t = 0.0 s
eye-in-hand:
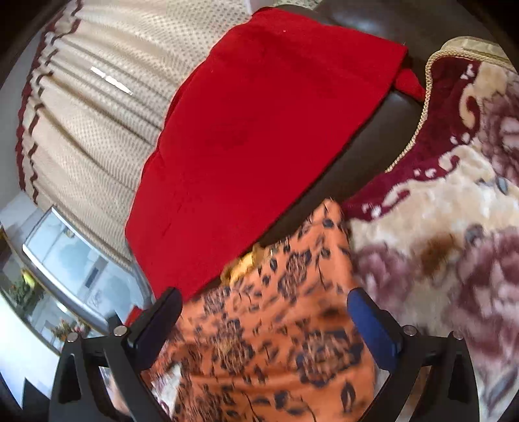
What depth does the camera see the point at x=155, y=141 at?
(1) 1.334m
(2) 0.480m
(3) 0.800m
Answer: 3
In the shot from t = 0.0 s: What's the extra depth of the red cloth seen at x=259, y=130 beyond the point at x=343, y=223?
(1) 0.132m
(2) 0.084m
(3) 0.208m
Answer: 1
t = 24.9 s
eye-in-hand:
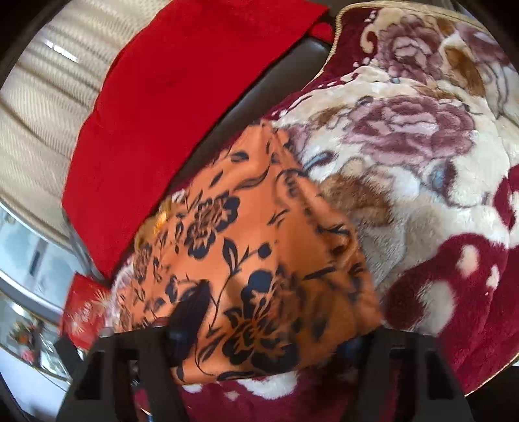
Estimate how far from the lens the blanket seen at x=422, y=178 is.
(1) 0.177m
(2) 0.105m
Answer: 2
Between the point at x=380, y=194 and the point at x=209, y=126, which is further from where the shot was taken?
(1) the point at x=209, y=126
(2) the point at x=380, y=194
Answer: 1
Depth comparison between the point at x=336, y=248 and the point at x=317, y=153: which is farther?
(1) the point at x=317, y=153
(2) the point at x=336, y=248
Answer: 1
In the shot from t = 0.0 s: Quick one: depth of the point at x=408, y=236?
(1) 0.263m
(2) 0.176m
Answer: 2
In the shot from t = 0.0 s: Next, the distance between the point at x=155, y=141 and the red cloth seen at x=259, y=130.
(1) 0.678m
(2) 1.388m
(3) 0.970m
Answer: 1
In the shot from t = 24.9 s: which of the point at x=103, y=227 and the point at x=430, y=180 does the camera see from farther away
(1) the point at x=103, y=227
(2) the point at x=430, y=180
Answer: 1
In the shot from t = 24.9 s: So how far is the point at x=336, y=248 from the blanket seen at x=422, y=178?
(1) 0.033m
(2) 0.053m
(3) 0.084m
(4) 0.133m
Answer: 3
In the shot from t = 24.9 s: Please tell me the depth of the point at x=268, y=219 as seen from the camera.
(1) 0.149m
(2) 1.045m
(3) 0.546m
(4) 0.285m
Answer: 1
